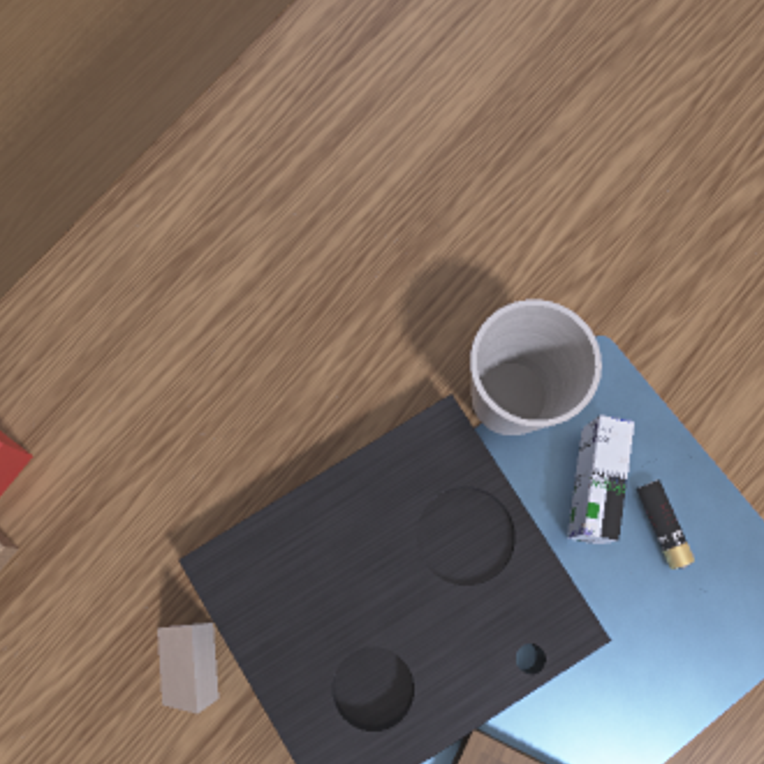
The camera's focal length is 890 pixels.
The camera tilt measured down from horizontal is 77 degrees.
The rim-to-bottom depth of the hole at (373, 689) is 2.3 cm.
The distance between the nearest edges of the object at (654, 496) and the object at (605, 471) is 1.5 cm.
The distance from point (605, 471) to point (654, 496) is 4.6 cm.
